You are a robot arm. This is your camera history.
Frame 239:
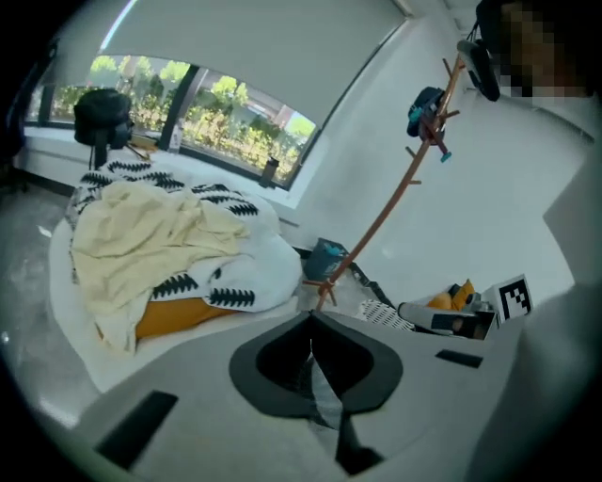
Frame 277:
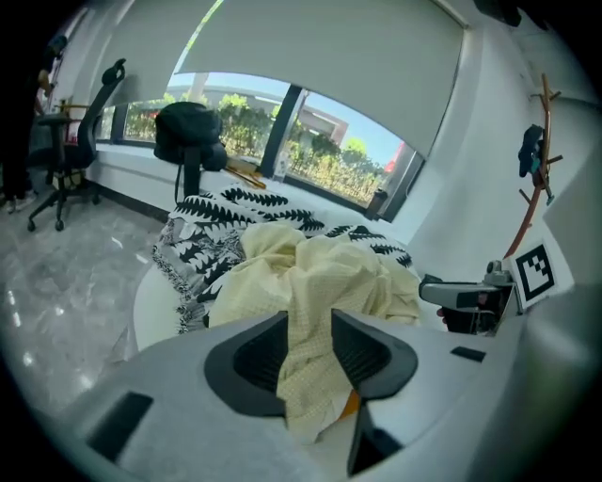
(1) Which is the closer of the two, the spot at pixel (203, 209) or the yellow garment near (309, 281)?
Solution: the yellow garment near (309, 281)
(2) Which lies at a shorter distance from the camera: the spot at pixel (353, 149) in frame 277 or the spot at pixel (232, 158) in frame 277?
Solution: the spot at pixel (232, 158) in frame 277
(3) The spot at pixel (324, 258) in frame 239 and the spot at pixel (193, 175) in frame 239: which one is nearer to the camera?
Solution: the spot at pixel (193, 175) in frame 239
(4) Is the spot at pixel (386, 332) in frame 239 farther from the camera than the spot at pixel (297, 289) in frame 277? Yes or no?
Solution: no
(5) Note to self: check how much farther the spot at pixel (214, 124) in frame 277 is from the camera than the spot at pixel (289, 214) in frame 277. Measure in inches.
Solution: 4.4 in
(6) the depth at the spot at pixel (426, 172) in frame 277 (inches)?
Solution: 26.9 in
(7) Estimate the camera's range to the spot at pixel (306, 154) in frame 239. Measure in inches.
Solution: 36.5 in
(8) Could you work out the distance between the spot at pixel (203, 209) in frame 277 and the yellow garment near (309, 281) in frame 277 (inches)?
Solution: 11.3 in
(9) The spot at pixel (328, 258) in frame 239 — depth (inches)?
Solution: 35.7 in
